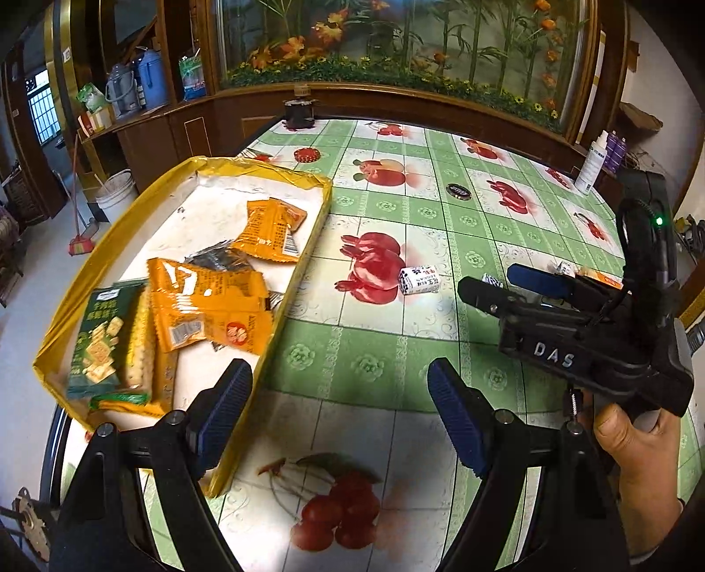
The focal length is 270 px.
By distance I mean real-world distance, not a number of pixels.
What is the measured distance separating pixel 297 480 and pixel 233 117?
140.9 cm

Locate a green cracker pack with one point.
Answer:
[102,343]

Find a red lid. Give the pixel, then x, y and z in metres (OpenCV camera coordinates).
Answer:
(306, 155), at (-0.048, -0.198, 0.368)

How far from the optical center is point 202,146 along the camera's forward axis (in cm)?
112.5

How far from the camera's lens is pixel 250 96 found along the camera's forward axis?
0.97m

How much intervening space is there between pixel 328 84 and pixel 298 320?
1.14 m

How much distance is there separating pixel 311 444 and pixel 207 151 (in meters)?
1.46

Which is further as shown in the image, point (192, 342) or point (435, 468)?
point (192, 342)

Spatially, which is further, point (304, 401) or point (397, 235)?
point (397, 235)

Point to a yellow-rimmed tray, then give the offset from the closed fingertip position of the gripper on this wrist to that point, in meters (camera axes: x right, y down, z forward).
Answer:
(289, 288), offset (-0.033, -0.035, 0.048)

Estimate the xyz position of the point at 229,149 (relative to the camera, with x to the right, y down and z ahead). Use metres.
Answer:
(-0.568, -0.725, 1.198)

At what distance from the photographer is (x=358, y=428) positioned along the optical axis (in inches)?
6.17

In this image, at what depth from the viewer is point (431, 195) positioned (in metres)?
0.32

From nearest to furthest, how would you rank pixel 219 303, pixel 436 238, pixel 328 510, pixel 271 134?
pixel 328 510, pixel 219 303, pixel 436 238, pixel 271 134

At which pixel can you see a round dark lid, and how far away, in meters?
(458, 192), 0.329 meters

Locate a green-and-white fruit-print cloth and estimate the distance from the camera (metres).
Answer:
(397, 352), 0.191 metres

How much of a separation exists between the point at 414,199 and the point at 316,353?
0.745 feet

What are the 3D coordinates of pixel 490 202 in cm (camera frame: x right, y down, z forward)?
(21.2, -12.2, 32.6)

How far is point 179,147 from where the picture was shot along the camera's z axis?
1.05 m

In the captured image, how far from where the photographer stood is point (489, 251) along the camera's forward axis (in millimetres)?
261

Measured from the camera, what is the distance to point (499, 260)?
0.25 metres

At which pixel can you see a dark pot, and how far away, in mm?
(300, 112), 447 mm

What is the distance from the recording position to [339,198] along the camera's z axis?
307 millimetres
